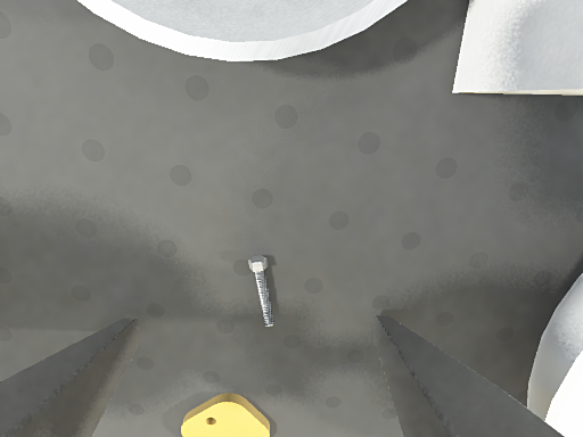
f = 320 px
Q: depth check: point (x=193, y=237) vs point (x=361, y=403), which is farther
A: point (x=361, y=403)
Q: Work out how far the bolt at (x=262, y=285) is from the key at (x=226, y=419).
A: about 5.8cm
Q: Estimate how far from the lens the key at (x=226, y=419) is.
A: about 11.3cm
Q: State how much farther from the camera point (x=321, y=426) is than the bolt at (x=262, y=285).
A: about 2.7cm
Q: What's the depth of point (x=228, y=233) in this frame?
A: about 9.1cm
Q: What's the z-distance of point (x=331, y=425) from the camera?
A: about 12.0cm
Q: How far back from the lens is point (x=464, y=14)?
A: about 7.3cm
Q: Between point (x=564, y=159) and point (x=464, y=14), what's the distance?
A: about 4.8cm
